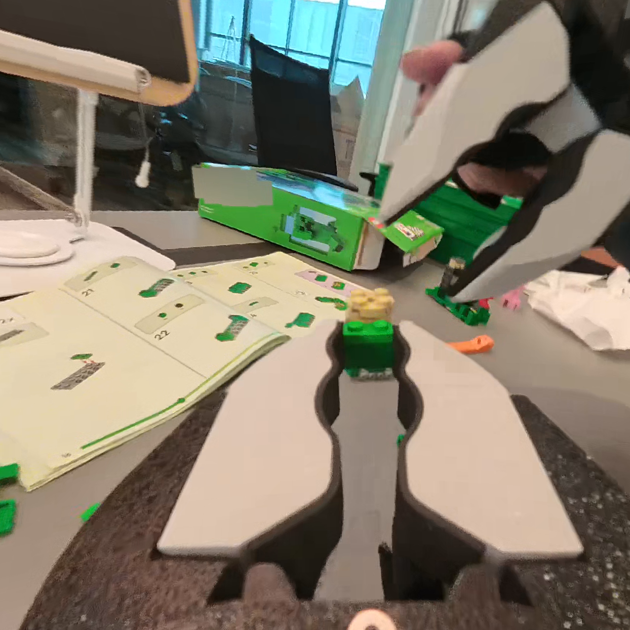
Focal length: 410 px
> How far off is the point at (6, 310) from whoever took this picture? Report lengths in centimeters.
That's 32.3 cm.
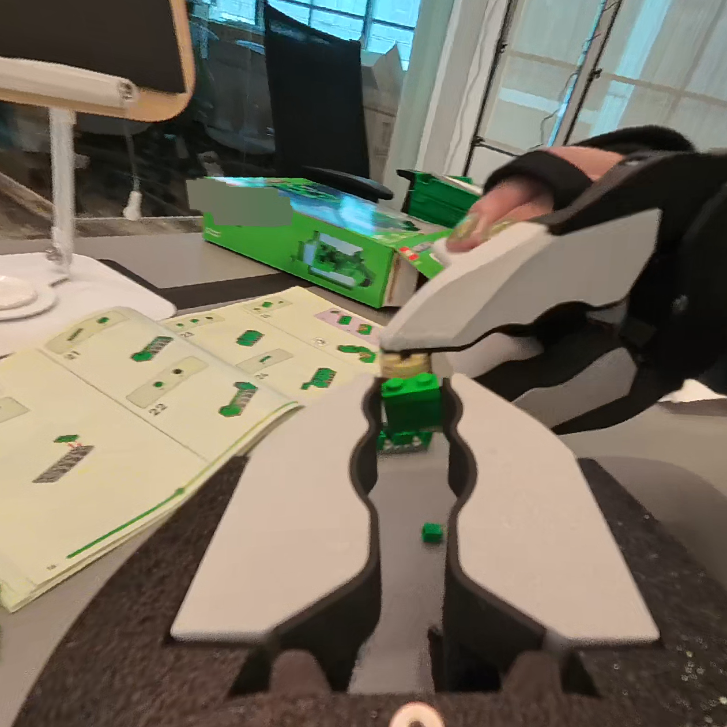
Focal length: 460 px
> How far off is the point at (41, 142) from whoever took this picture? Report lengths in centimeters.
That's 334.1 cm.
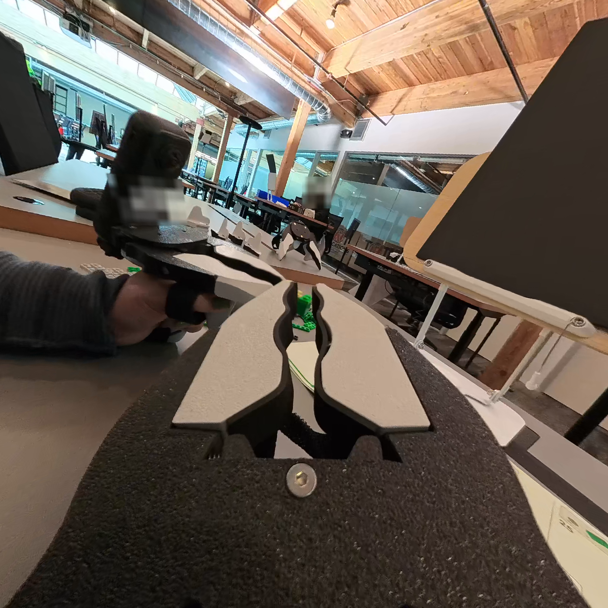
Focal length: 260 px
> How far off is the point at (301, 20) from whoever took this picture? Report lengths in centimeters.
That's 382.3 cm.
